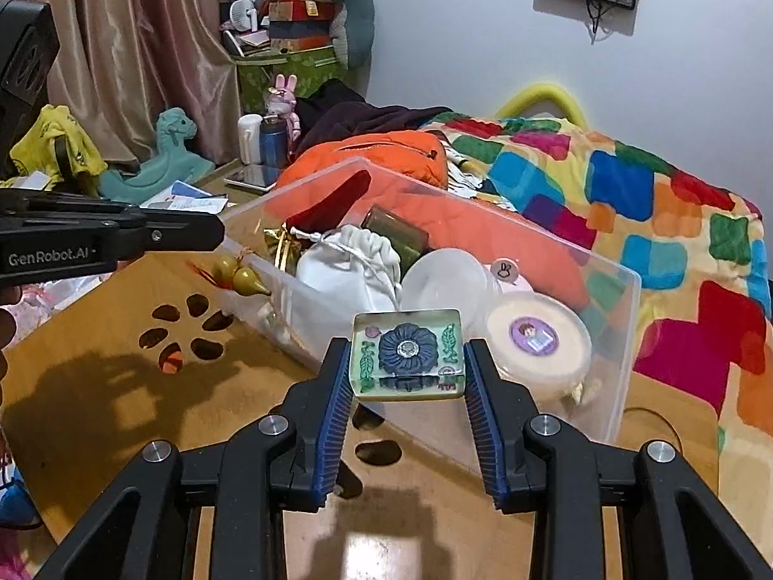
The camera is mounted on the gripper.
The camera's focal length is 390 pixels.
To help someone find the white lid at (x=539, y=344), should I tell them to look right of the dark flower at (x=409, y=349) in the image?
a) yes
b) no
a)
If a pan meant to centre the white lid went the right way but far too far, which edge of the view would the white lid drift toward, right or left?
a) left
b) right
a)
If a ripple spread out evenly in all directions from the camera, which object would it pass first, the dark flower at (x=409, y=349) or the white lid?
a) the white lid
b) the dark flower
b)
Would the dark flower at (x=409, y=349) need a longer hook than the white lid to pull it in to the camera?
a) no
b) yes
a)
